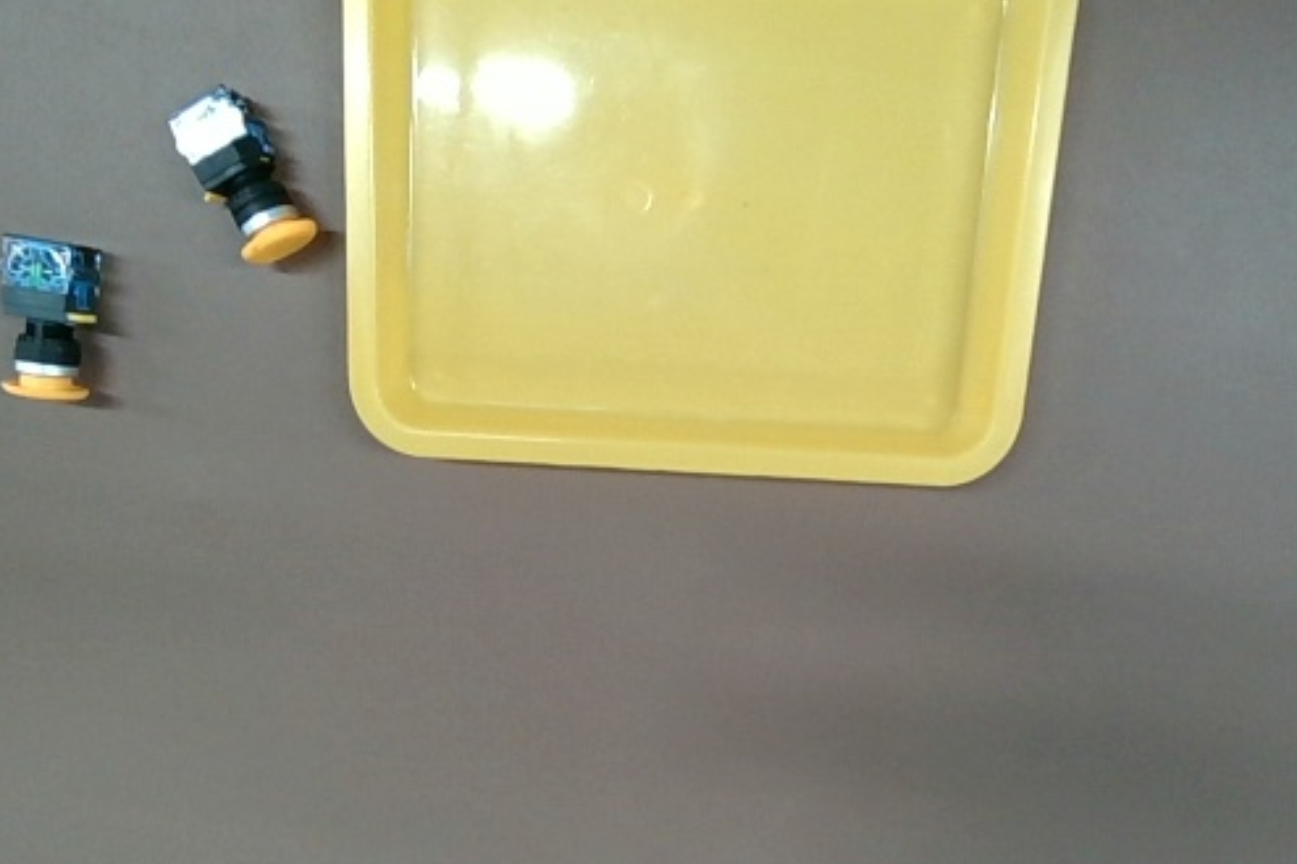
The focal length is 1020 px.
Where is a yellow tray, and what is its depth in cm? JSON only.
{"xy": [704, 158], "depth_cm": 49.7}
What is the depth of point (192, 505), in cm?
54.7
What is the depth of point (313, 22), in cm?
49.1
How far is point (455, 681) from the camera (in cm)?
56.3
